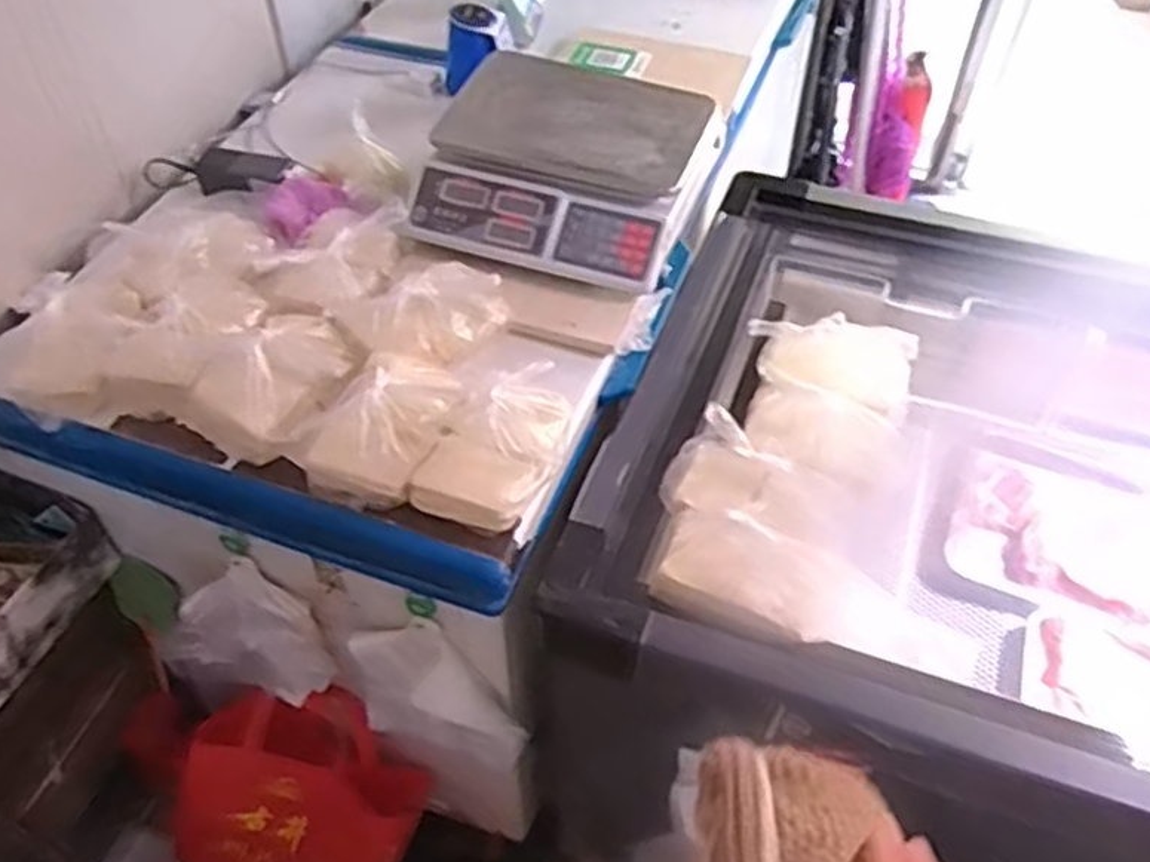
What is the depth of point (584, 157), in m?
1.149
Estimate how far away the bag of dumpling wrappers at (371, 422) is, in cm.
97.8
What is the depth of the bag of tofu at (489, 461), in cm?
95.8
